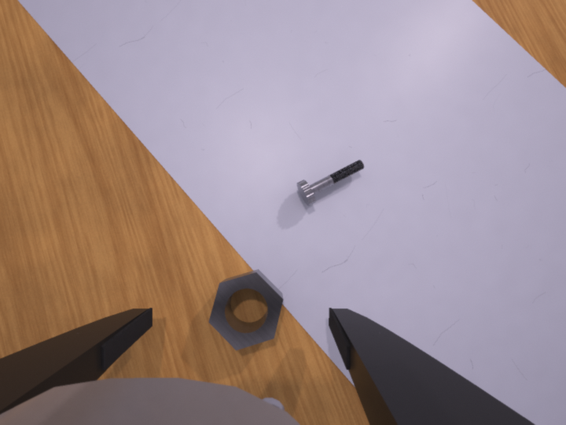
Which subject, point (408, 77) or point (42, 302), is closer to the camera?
point (42, 302)

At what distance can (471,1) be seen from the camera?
16.8 cm

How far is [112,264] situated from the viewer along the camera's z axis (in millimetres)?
138

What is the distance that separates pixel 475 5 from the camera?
168mm

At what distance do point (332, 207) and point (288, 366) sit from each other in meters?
0.09

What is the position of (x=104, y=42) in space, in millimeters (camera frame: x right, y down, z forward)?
(-110, -105, 155)

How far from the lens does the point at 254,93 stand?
154mm

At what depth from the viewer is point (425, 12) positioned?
0.544 feet

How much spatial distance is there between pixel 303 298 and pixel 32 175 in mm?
168

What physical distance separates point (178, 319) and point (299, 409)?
79mm

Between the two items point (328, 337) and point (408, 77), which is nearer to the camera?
point (328, 337)

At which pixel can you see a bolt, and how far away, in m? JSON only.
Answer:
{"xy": [312, 189], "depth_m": 0.137}

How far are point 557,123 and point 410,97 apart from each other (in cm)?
9.5

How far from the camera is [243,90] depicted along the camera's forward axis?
0.15 meters

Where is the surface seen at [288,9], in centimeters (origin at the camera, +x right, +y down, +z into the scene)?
(0.3, -13.1, 16.2)

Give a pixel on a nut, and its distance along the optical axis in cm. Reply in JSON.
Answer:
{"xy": [238, 327], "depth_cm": 12.4}

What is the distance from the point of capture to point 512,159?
0.15m

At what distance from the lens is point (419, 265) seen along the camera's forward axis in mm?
144
